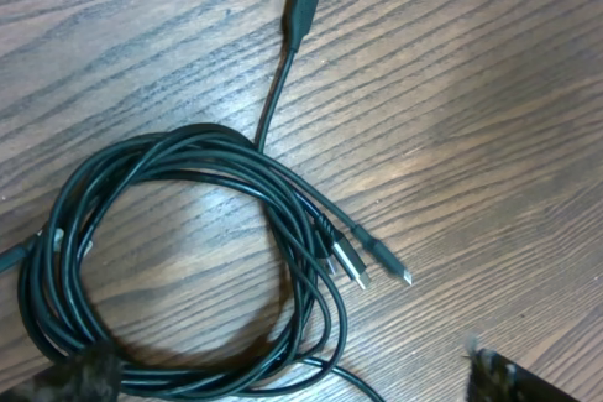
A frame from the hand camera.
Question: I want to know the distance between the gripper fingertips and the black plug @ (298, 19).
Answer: The black plug @ (298, 19) is located 174 millimeters from the end effector's fingertips.

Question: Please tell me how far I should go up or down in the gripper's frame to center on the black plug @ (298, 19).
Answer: The up/down move of the end effector in its own frame that lines it up with the black plug @ (298, 19) is 76 millimeters up.

